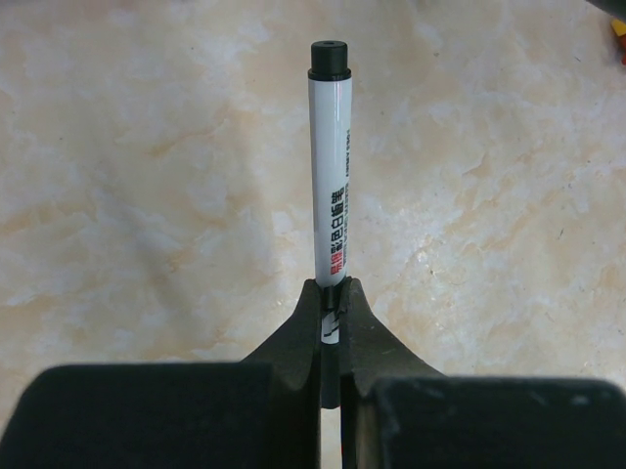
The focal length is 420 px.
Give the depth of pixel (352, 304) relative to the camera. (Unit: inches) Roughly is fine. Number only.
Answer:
5
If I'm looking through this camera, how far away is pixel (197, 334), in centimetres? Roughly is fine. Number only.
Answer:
29
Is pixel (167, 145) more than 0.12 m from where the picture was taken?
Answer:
yep
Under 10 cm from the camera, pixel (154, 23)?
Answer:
nope
